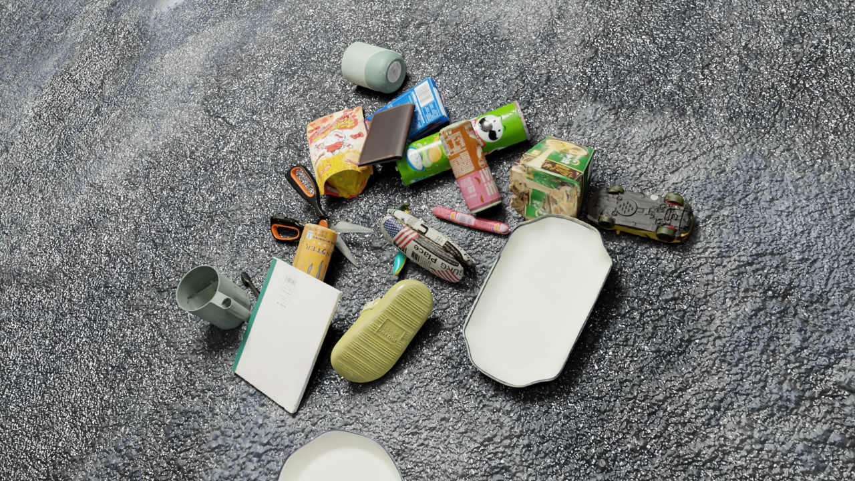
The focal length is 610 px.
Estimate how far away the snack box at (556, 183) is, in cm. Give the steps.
Endpoints: (509, 172), (591, 171)
Physical size ≈ 12.8 cm
Apparent size = √((591 - 509)² + (172 - 171)²) = 82 px
Depth = focal length × physical size / apparent size = 610 × 12.8 / 82 = 95.2 cm
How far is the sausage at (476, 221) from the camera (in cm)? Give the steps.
Endpoints: (431, 211), (510, 231)
Physical size ≈ 13.5 cm
Apparent size = √((510 - 431)² + (231 - 211)²) = 81 px
Depth = focal length × physical size / apparent size = 610 × 13.5 / 81 = 101.7 cm
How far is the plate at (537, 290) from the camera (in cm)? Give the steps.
Endpoints: (576, 218), (497, 380)
Physical size ≈ 26.5 cm
Apparent size = √((576 - 497)² + (380 - 218)²) = 180 px
Depth = focal length × physical size / apparent size = 610 × 26.5 / 180 = 89.8 cm
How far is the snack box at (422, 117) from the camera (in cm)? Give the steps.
Endpoints: (368, 120), (433, 78)
Physical size ≈ 14.1 cm
Apparent size = √((433 - 368)² + (120 - 78)²) = 77 px
Depth = focal length × physical size / apparent size = 610 × 14.1 / 77 = 111.7 cm
